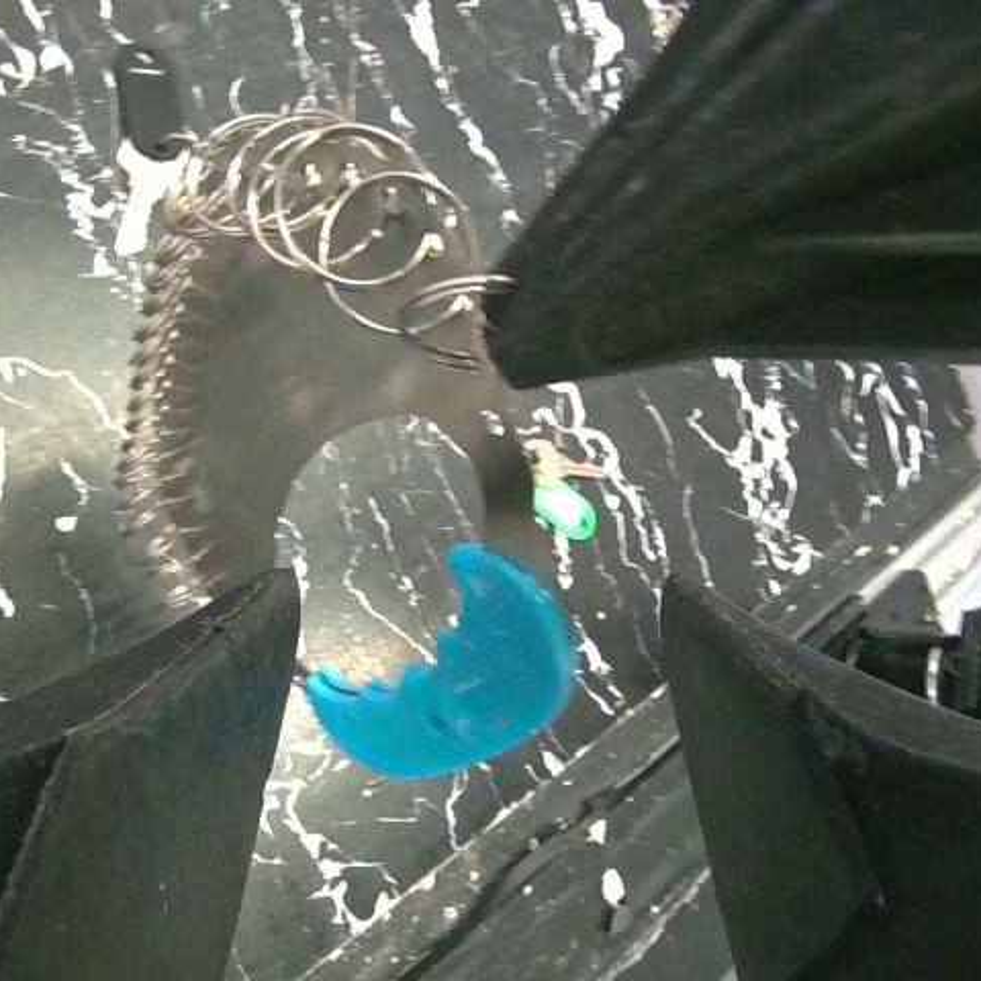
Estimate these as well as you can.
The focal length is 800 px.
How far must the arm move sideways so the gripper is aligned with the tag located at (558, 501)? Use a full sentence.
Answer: With respect to the gripper tips, the lateral displacement of the tag located at (558, 501) is 37 mm to the right.
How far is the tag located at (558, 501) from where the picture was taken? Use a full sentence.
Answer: The estimated depth of the tag located at (558, 501) from the camera is 400 mm.
